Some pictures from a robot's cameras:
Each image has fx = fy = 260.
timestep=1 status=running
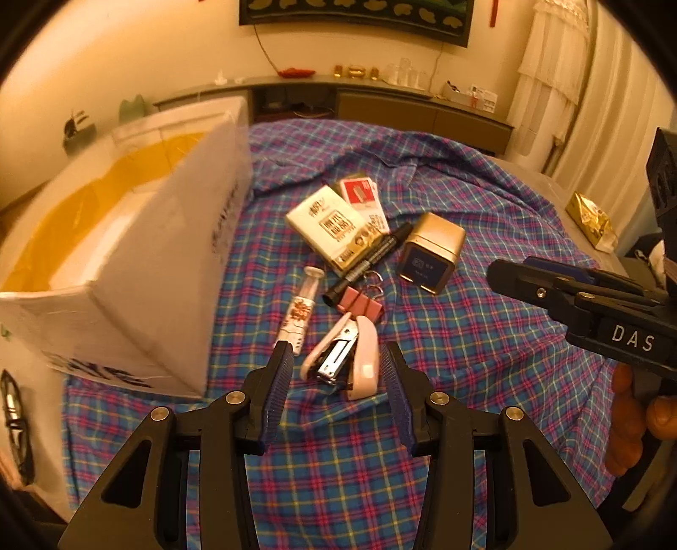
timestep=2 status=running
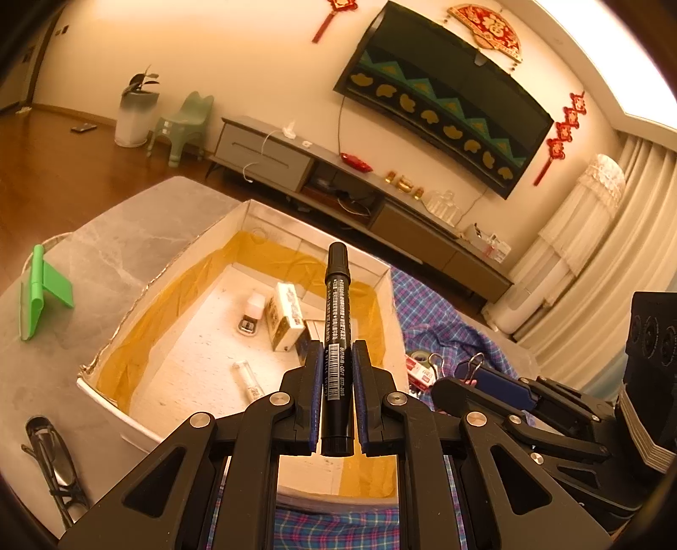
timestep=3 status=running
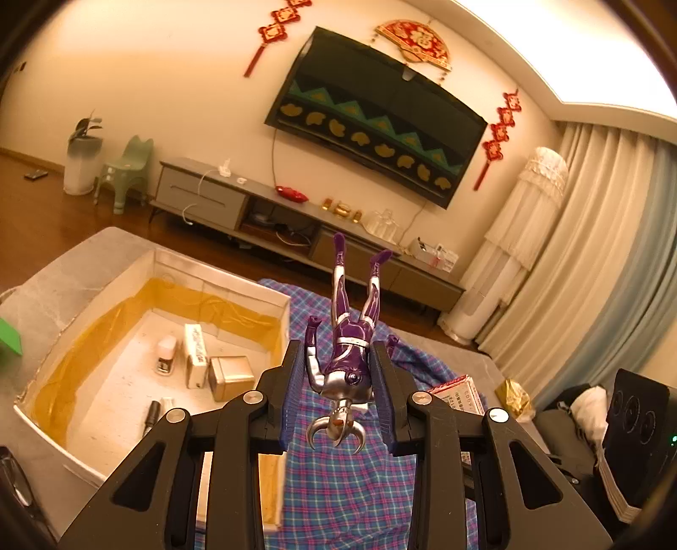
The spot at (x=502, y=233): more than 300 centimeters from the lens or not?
No.
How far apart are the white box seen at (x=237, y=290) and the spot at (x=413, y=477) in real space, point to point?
38.3 centimeters.
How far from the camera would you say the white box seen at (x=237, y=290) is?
35.4 centimeters.
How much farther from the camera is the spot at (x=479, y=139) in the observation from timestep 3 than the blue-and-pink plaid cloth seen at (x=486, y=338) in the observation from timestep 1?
133.8 centimeters.
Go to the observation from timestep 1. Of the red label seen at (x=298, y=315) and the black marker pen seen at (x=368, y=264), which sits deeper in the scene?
The black marker pen.
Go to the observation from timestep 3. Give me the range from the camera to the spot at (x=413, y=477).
29.7 centimeters.
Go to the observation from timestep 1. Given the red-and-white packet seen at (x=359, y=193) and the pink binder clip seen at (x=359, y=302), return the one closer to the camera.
The pink binder clip.
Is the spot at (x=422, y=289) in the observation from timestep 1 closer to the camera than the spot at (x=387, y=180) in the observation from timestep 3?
Yes.
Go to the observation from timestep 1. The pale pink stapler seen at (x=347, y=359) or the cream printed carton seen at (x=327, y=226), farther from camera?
The cream printed carton.
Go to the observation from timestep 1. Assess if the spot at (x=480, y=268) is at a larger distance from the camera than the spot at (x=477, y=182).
No.
